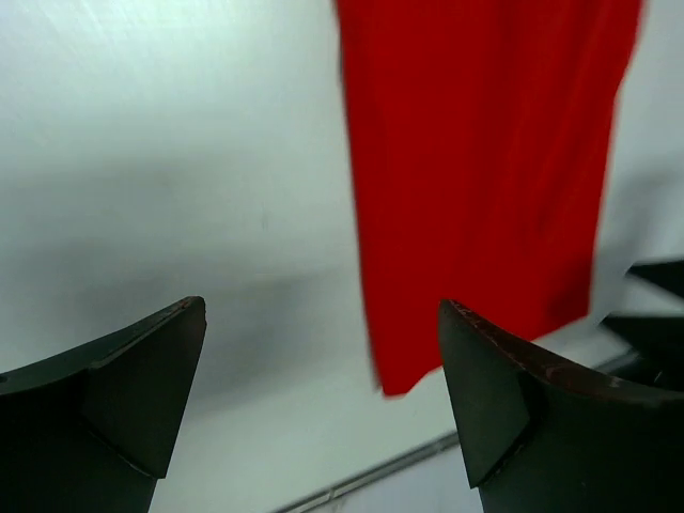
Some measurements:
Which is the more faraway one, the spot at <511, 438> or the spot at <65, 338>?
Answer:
the spot at <65, 338>
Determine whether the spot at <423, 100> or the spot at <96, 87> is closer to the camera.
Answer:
the spot at <96, 87>
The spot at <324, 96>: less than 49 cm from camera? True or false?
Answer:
true
